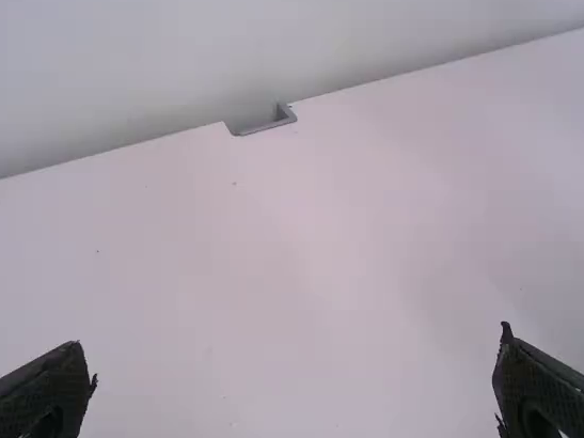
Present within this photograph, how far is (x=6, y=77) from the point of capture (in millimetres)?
317

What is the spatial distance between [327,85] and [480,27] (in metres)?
0.213

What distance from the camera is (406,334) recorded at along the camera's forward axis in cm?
25.6

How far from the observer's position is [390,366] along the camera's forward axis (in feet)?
0.796

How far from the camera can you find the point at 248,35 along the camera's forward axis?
0.380 m

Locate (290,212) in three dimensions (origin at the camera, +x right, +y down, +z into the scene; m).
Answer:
(-0.001, -0.005, 0.322)

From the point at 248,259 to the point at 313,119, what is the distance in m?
0.176

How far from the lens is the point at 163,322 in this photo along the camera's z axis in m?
0.259

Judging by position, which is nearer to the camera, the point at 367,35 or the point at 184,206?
the point at 184,206

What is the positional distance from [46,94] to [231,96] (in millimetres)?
162

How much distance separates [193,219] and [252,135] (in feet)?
0.371

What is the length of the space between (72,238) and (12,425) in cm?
26.0

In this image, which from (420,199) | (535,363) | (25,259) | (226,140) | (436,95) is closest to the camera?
(535,363)

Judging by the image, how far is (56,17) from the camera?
305mm

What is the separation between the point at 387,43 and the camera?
1.486ft

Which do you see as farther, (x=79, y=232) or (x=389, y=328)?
(x=79, y=232)

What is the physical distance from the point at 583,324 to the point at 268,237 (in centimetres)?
21.2

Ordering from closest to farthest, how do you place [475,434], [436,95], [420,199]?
[475,434] < [420,199] < [436,95]

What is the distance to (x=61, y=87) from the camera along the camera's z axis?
0.339 meters

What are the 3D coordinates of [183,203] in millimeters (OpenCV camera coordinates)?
(-86, -12, 328)

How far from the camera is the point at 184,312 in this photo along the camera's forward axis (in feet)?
0.865

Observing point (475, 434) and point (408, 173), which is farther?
point (408, 173)

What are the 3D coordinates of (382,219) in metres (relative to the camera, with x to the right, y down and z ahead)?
(0.069, 0.000, 0.318)
